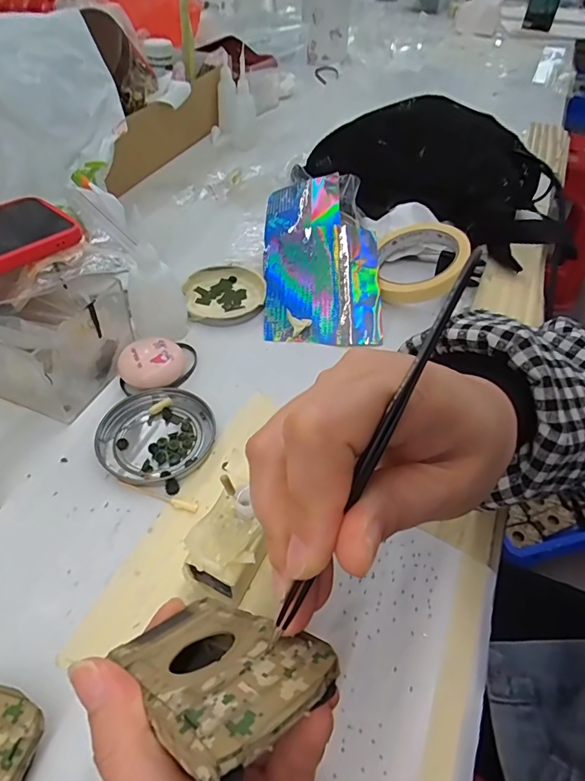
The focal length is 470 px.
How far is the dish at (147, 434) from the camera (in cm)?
32.9
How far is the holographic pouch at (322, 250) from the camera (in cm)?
44.1
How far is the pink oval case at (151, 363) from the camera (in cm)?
36.1
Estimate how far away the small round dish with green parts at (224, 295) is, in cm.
43.8
